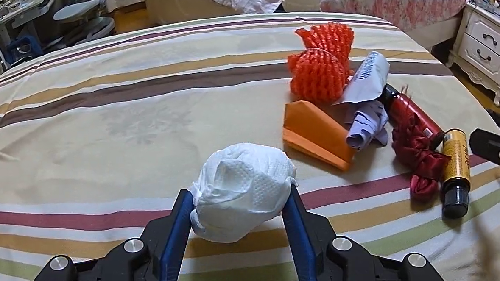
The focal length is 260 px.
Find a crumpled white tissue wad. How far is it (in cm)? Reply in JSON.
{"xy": [243, 185], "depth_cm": 9.6}
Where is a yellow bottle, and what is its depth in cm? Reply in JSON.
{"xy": [456, 169], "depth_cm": 13.0}
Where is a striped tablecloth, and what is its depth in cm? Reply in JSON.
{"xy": [84, 143], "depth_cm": 19.4}
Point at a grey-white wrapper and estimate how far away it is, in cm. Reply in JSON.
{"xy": [366, 76], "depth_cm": 19.2}
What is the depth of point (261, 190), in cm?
9.6
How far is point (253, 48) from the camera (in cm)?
28.9
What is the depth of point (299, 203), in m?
0.098
